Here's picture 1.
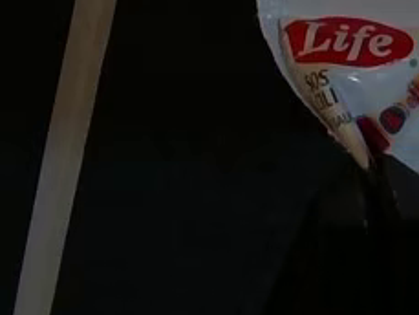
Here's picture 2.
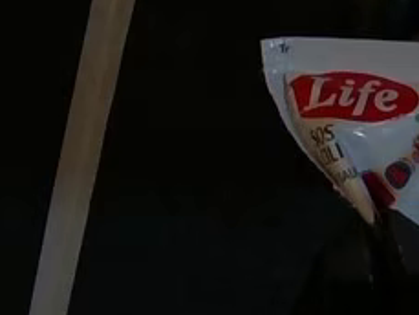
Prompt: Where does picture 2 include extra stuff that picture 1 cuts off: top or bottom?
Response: top

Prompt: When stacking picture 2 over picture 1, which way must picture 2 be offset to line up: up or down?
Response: up

